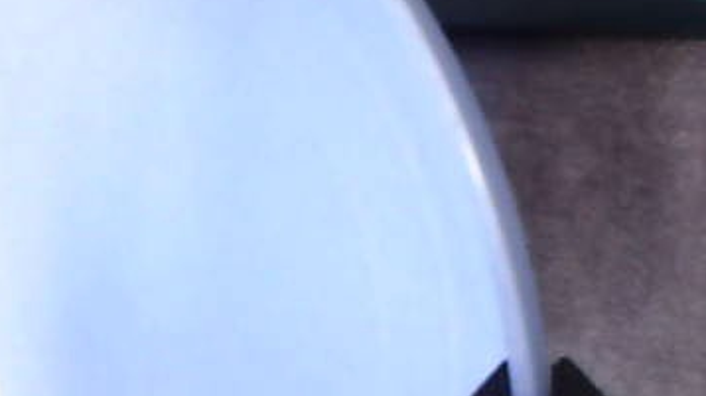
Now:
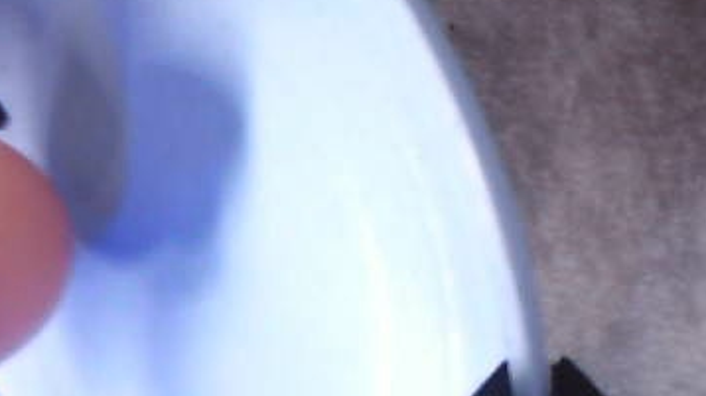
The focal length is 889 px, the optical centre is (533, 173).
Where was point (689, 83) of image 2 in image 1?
[534, 262]
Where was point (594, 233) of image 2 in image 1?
hidden
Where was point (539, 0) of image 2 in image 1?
hidden
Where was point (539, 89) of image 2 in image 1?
hidden
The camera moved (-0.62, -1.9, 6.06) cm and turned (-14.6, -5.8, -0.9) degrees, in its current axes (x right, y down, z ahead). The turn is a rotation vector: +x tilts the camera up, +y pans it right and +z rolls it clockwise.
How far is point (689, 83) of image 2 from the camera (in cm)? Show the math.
In image 1: (534, 262)
Lens distortion: small
Corrected for the turn = (534, 262) rotated by (14.6, 5.8, 0.9) degrees = (626, 34)
Shift in x = 626 - 689 = -63 px
Pixels from centre = 626 - 533 = 93 px
Depth = (focal length * move right - pixels from centre * move ahead) / shift = (889 * (-0.62) - 93 * 6.06) / (-63) = (-551.18 - 563.58) / (-63) = -1114.76 / (-63) = 17.7 cm
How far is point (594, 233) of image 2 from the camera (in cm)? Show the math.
In image 1: hidden, so can't triangulate
Estimated depth: about 19.1 cm
